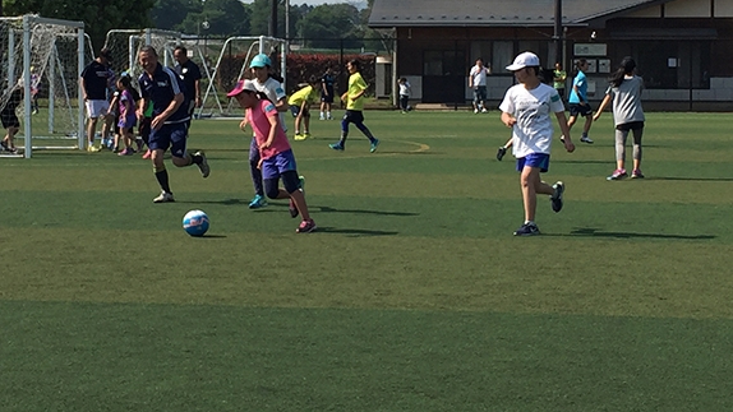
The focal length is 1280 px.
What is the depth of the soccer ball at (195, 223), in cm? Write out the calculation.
Edges: (182, 223), (209, 223)
Physical span ≈ 25.8 cm
Apparent span = 209 - 182 = 27 px
Depth = focal length * physical span / apparent span = 1280 * 25.8 / 27 = 1223.1 cm
